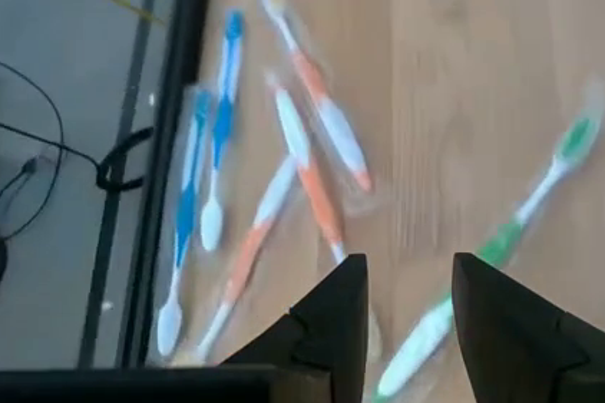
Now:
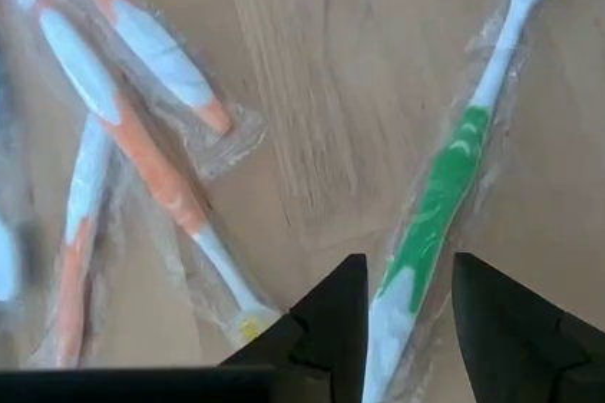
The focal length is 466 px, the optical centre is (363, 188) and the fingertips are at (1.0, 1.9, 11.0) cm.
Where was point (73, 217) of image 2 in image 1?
[261, 213]
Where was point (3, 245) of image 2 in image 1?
[216, 218]
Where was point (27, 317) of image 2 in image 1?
[216, 264]
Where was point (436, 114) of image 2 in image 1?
[491, 221]
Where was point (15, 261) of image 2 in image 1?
[219, 229]
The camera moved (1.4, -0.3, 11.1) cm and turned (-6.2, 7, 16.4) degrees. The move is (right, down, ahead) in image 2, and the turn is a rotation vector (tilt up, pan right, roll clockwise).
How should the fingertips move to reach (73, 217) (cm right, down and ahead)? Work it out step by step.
In image 1: (261, 213)
Lens distortion: small
Without the rotation = (261, 213) rotated by (6.2, -7, -16.4) degrees = (205, 200)
Shift in x = 205 - 73 = 132 px
Pixels from centre = 205 - 363 = -158 px
Depth = (focal length * move right - pixels from centre * move ahead) / shift = (466 * 1.4 - (-158) * 11.1) / 132 = (652.4 - (-1753.8)) / 132 = 2406.2 / 132 = 18.2 cm
Right of the camera = (x - centre x) * depth / focal length = (73 - 363) * 18.2 / 466 = -11.3 cm
Down from the camera = (y - centre y) * depth / focal length = (217 - 188) * 18.2 / 466 = 1.1 cm
From the fingertips = (right, down, depth) - fingertips = (-11.3, 1.1, 18.2) - (1.0, 1.9, 11.0) = (-12.3, -0.8, 7.2) cm
If I closed now, would that point be between the fingertips? no
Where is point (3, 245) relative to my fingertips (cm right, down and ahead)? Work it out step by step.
In image 1: (216, 218)
Lens distortion: small
Without the rotation = (216, 218) rotated by (6.2, -7, -16.4) degrees = (160, 219)
Shift in x = 160 - 3 = 157 px
Pixels from centre = 160 - 363 = -203 px
Depth = (focal length * move right - pixels from centre * move ahead) / shift = (466 * 1.4 - (-203) * 11.1) / 157 = (652.4 - (-2253.3)) / 157 = 2905.7 / 157 = 18.5 cm
Right of the camera ≈ -14.5 cm
Down from the camera ≈ 2.3 cm
From the fingertips = (right, down, depth) - fingertips = (-14.5, 2.3, 18.5) - (1.0, 1.9, 11.0) = (-15.5, 0.4, 7.5) cm
If I closed now, would that point be between the fingertips? no
